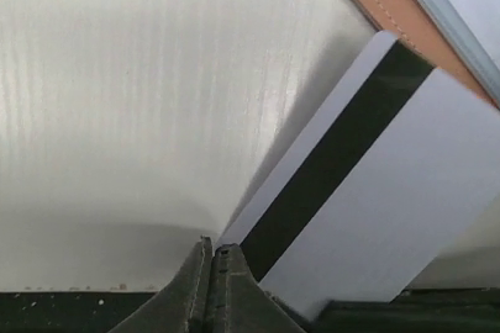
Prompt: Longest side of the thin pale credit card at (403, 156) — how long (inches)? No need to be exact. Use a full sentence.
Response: The object referred to as the thin pale credit card at (403, 156) is roughly 3 in long.

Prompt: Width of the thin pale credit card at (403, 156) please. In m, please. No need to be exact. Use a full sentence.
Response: A gripper closing on the thin pale credit card at (403, 156) needs an opening of about 0.06 m.

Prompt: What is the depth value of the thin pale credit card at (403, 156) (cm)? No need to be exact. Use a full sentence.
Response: The estimated depth of the thin pale credit card at (403, 156) from the camera is 14 cm.

